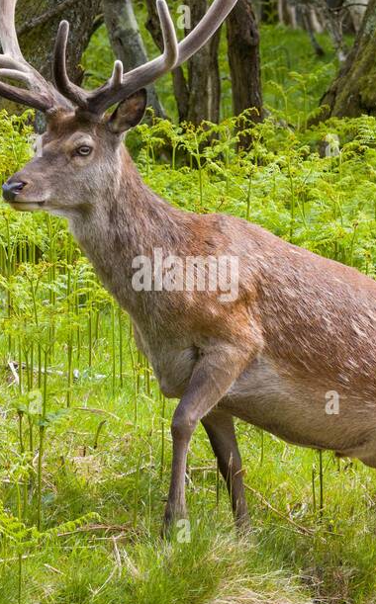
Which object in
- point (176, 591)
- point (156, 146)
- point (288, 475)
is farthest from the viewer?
point (156, 146)

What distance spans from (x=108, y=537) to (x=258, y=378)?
0.91 meters

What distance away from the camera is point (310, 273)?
6.93m

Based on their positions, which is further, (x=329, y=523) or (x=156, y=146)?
(x=156, y=146)

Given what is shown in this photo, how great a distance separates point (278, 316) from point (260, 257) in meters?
0.27

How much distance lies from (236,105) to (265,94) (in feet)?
9.02

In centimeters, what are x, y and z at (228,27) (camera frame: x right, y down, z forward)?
(35, -238, 1406)

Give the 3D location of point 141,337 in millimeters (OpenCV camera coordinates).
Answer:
(-197, 149, 6780)

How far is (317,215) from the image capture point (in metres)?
9.21

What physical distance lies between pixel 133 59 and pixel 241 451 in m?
7.49

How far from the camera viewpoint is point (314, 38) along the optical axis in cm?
2029

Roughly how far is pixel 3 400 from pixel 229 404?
139 centimetres

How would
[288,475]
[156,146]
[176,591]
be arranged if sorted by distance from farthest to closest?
1. [156,146]
2. [288,475]
3. [176,591]

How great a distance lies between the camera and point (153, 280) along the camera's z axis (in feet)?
21.8

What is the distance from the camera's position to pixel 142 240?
672 cm

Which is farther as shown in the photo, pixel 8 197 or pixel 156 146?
pixel 156 146

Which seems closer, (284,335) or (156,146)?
(284,335)

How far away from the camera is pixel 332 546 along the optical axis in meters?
7.11

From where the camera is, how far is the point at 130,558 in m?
6.45

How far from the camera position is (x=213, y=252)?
6.76 m

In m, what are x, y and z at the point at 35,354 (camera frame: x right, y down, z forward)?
(-0.80, 0.27, 8.48)

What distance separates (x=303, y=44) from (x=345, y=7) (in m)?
5.47

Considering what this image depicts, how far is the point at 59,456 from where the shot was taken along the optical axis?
7.24 metres
